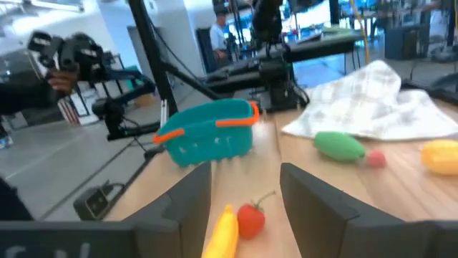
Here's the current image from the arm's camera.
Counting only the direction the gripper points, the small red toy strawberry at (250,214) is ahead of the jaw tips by 15.0 centimetres.
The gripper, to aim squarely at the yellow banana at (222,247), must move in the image down.
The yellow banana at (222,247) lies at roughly 26.3 centimetres from the camera.
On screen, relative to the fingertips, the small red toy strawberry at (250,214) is lower.
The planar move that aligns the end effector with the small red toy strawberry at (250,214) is 2.1 centimetres right and 15.4 centimetres down.
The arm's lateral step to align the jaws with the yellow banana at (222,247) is 1.6 centimetres left.
